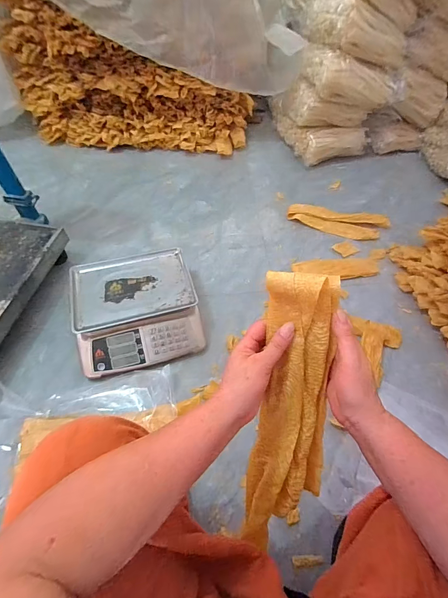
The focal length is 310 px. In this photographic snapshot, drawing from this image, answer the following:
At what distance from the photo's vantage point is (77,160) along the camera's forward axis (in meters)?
1.494

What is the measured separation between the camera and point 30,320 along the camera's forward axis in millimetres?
971

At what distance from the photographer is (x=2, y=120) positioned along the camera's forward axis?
5.085ft

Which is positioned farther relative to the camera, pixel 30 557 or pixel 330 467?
pixel 330 467

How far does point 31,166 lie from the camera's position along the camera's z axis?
57.01 inches

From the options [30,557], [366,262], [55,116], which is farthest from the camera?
[55,116]

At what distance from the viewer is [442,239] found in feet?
3.645

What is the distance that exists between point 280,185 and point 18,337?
48.35 inches

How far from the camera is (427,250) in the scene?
110.2 centimetres

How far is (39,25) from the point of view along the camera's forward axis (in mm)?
1338

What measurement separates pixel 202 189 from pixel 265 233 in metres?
0.351

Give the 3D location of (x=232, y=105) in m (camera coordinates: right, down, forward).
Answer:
(0.051, -0.973, 1.574)

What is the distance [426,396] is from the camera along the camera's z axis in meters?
0.839

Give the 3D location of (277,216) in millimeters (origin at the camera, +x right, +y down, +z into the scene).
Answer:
(234, -349, 1301)

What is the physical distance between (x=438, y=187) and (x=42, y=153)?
6.297 feet

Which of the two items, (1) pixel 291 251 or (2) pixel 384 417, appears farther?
(1) pixel 291 251

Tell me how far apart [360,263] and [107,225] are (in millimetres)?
1000

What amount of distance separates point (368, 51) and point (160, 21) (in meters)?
0.888

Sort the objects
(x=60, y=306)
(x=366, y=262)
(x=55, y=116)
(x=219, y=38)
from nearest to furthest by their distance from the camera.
(x=60, y=306), (x=366, y=262), (x=219, y=38), (x=55, y=116)

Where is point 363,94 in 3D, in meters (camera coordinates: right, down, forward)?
(0.622, -0.902, 1.332)

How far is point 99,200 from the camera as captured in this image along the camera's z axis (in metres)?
1.359

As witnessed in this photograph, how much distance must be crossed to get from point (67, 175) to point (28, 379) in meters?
0.941

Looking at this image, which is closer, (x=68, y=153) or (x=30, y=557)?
(x=30, y=557)
